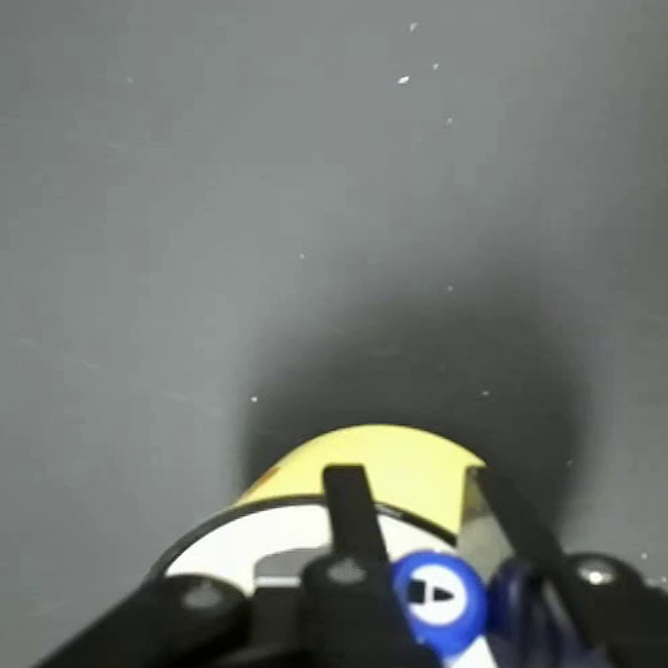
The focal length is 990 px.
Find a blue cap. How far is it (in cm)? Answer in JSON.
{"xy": [438, 587], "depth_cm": 15.5}
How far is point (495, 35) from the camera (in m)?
0.247
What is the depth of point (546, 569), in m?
0.132
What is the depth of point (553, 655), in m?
0.127
